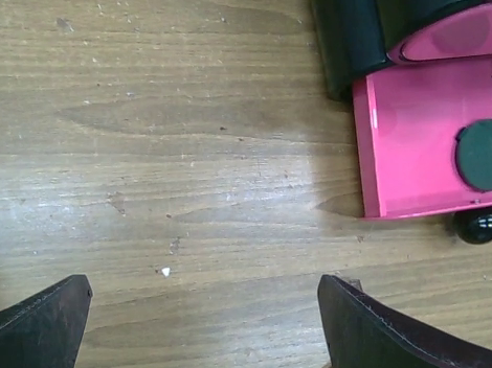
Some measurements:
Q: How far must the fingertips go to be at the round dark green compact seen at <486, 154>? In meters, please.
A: 0.263 m
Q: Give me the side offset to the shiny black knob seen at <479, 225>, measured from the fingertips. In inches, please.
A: 7.2 in to the right
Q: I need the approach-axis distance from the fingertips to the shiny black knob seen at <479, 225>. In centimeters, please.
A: 10.0 cm
